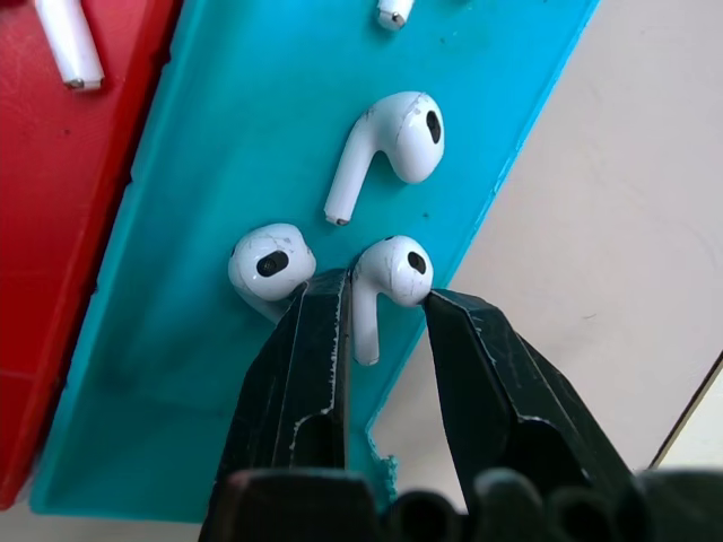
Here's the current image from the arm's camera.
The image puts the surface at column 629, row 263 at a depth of 13.7 centimeters.
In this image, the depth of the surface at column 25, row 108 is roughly 7.6 centimeters.
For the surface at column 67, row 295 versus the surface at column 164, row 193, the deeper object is the surface at column 164, row 193.
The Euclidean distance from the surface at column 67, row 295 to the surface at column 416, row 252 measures 6.3 centimeters.
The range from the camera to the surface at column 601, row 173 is 12.2 centimeters.
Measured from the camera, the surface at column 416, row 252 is 9.4 centimeters away.
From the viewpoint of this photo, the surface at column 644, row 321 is 14.8 centimeters away.
